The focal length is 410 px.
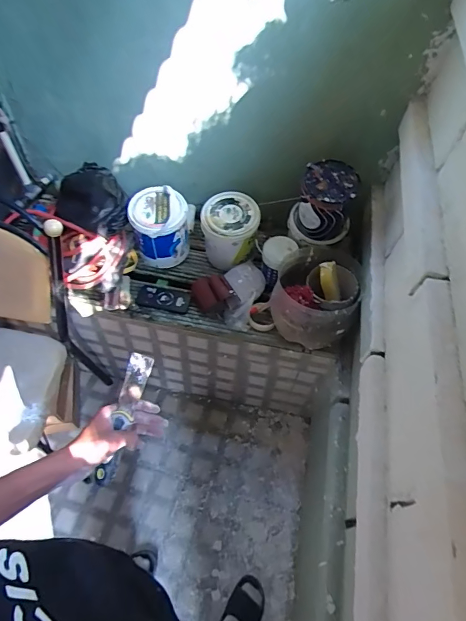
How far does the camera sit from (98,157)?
1.304 meters

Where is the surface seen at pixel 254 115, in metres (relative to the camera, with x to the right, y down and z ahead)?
(0.060, -0.552, 1.160)

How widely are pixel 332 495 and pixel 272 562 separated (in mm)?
524

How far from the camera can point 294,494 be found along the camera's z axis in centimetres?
149.4

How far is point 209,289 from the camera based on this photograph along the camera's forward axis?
1.259 m

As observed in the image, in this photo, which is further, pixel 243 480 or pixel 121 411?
pixel 243 480

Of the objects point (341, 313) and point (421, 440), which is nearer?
point (421, 440)

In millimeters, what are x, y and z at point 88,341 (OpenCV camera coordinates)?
(-503, 107, 1423)

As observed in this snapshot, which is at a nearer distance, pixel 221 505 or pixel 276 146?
pixel 276 146

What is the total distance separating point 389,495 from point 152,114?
1115 millimetres

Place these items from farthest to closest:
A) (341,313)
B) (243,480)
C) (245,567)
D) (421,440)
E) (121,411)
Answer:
(243,480) > (245,567) > (341,313) > (421,440) > (121,411)

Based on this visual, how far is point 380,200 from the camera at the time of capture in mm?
1278

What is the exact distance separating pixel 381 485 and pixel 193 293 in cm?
75.6

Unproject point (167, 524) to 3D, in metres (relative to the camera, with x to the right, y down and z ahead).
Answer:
(-0.225, 0.734, 1.407)

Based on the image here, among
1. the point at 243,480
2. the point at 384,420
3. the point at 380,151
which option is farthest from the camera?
the point at 243,480

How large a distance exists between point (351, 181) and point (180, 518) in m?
1.226

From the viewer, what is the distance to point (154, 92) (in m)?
1.094

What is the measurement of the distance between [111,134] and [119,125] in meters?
0.043

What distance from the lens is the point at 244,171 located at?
1394mm

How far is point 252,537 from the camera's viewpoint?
142.0 cm

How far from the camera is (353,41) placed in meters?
0.964

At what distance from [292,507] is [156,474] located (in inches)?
19.74

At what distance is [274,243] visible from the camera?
4.110 ft
